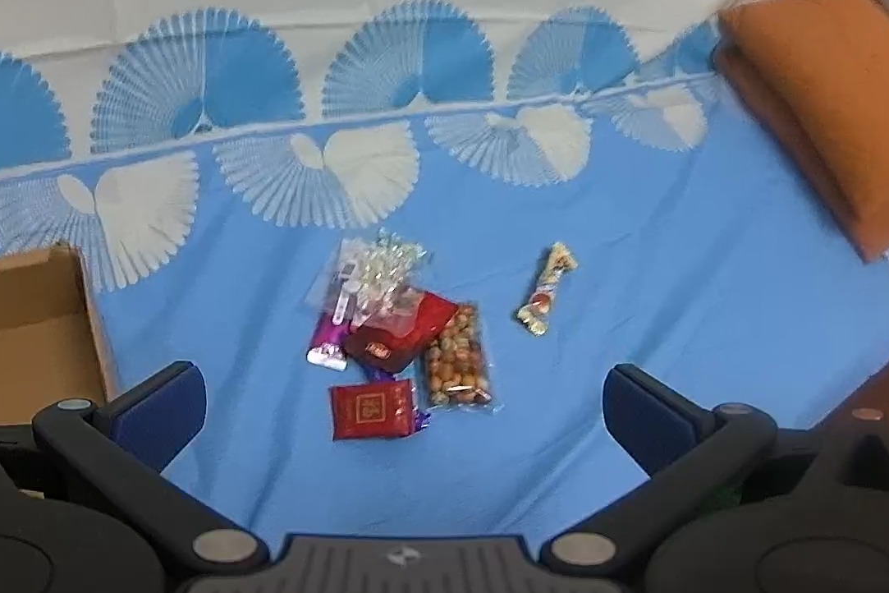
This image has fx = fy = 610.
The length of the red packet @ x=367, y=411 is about 8 centimetres.
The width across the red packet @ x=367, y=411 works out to 5 centimetres.
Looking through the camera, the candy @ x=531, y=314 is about 69 centimetres away.
